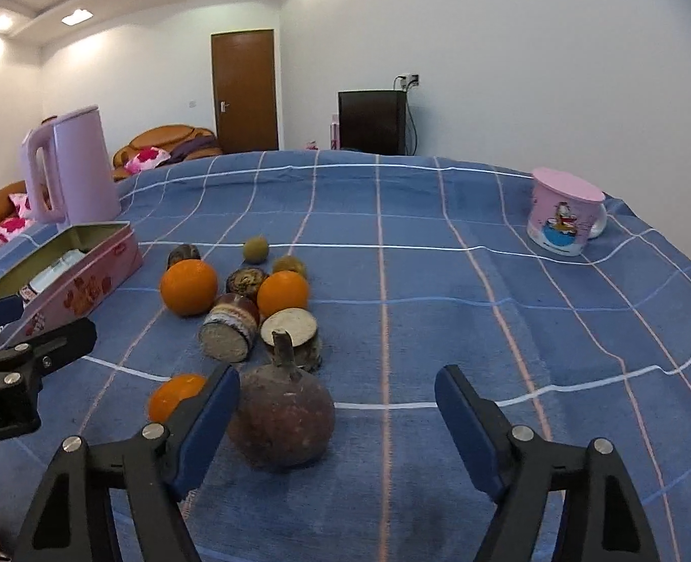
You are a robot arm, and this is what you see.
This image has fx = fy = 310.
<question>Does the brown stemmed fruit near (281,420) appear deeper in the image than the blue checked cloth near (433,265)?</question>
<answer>no</answer>
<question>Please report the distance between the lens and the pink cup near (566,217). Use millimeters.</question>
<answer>286</answer>
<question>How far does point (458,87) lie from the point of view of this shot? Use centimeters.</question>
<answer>119.1</answer>
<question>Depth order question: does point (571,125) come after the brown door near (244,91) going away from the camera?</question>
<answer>no</answer>
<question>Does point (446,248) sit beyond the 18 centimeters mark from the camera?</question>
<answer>yes</answer>
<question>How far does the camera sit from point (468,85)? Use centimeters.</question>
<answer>113.1</answer>
